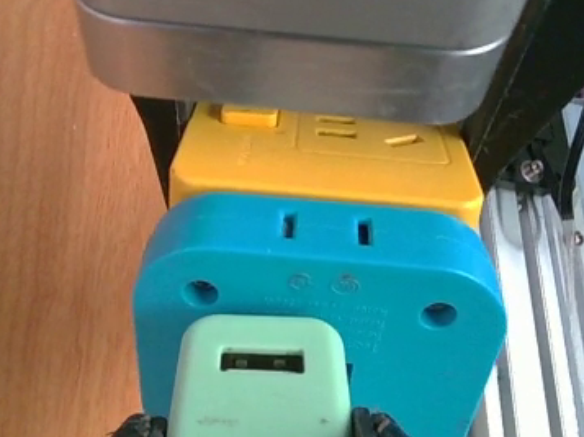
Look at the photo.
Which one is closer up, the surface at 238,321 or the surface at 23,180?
Looks like the surface at 238,321.
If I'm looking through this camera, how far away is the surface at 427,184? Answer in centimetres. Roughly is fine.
The camera is 12 centimetres from the surface at 427,184.
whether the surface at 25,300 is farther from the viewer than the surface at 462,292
Yep.
